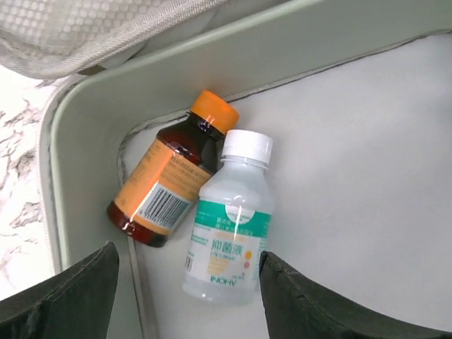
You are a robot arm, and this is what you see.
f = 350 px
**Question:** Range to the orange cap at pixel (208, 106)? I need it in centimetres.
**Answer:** About 20 centimetres.

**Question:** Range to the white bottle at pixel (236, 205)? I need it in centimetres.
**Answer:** About 19 centimetres.

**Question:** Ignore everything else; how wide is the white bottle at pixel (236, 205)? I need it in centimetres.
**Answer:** It's about 4 centimetres across.

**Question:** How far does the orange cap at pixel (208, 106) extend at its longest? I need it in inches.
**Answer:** I'd guess 1 inch.

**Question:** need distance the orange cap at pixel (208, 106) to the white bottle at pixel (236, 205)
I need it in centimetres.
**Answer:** Estimated: 6 centimetres.

